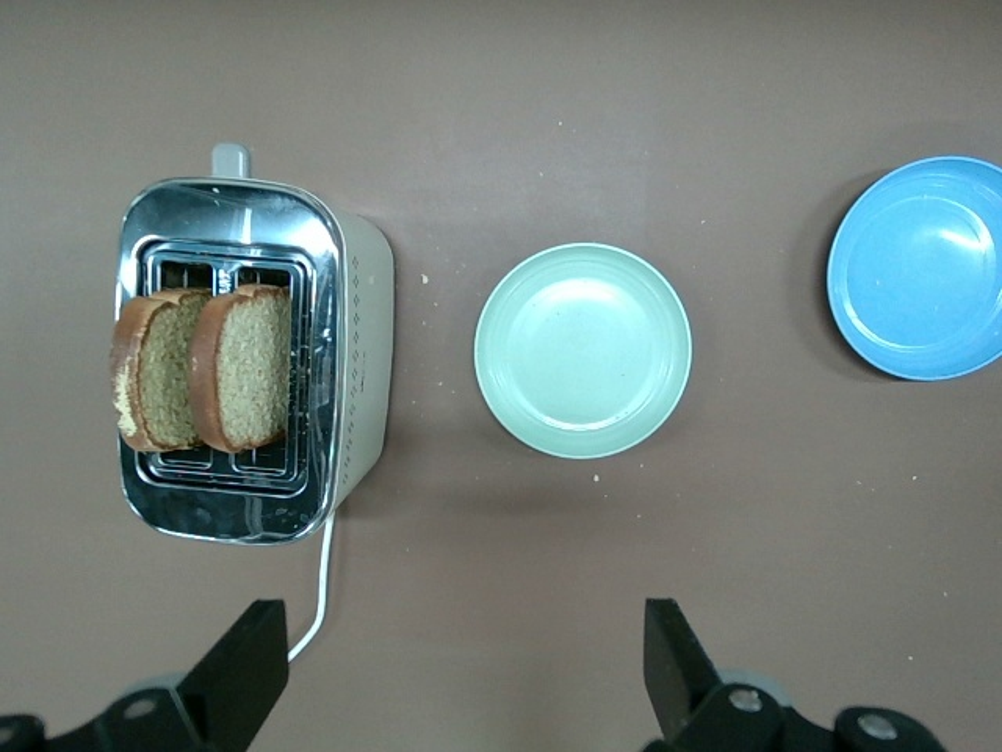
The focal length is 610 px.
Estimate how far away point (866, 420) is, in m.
0.583
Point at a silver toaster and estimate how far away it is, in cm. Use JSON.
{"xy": [359, 362], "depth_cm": 45.3}
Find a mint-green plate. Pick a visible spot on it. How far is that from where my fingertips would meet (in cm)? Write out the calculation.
Where the fingertips would meet: pixel (468, 612), depth ~ 16.4 cm
Mint-green plate: pixel (583, 350), depth ~ 57.4 cm
Forward = object depth - fingertip depth = 57.4 - 16.4 = 41.0 cm
Right of the fingertips ~ 8.3 cm
Down from the fingertips ~ -9.3 cm
Total distance = sqrt(forward**2 + right**2 + down**2) = sqrt(41.0**2 + 8.3**2 + (-9.3)**2) = 42.9 cm
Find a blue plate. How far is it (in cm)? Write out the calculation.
Location: (921, 267)
Edges: (913, 162), (913, 379)
Apparent size = 379 - 162 = 217 px
Physical size ~ 19.5 cm
Distance = focal length * physical size / apparent size = 610 * 19.5 / 217 = 54.8 cm
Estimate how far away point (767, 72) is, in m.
0.541
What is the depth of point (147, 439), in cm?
37.6
